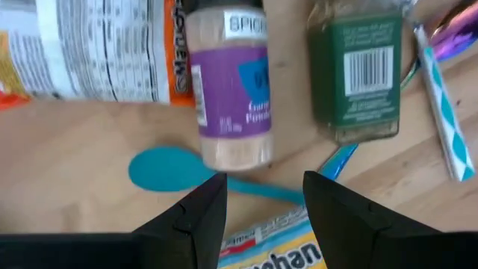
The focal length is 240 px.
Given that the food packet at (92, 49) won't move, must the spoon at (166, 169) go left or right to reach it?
left
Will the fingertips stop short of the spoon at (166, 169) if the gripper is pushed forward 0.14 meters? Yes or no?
no
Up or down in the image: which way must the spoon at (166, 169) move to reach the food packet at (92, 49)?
up
